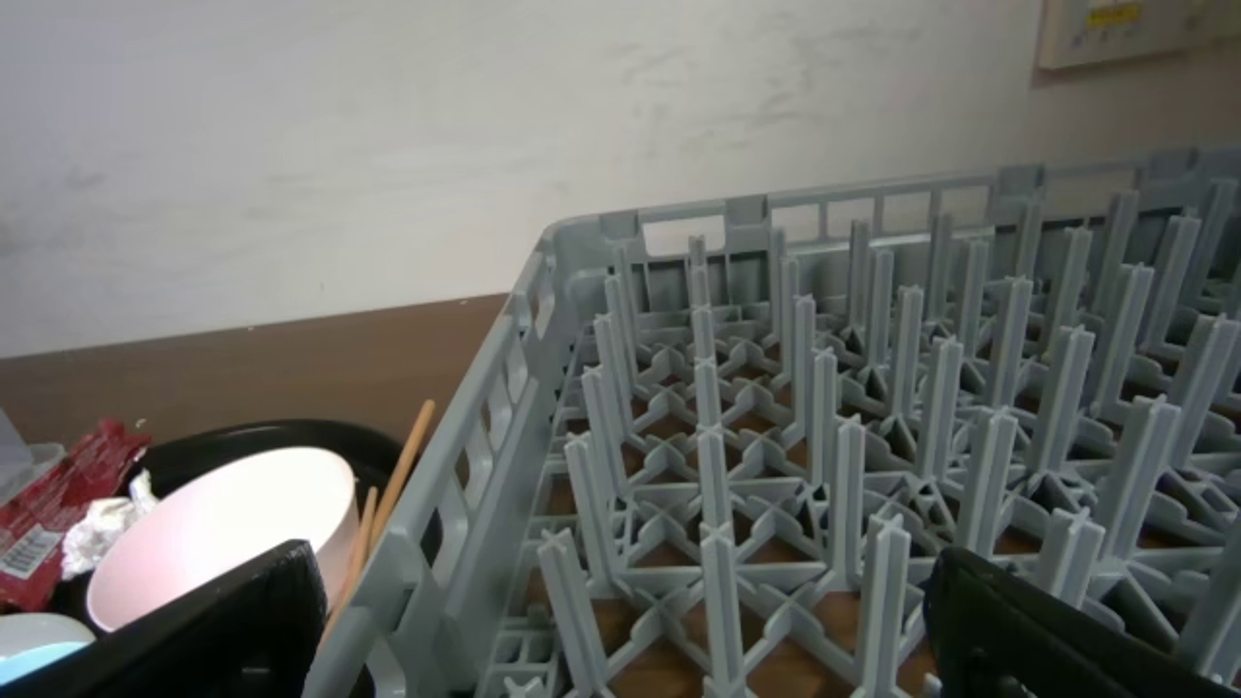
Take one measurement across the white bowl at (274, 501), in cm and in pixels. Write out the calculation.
Actual span ≈ 12.2 cm
Opposite edges: (110, 549), (357, 521)
Span in the image = sqrt((357 - 110)^2 + (549 - 521)^2) = 249 px
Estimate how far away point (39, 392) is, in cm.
60.9
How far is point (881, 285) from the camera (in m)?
0.420
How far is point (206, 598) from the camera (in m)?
0.073
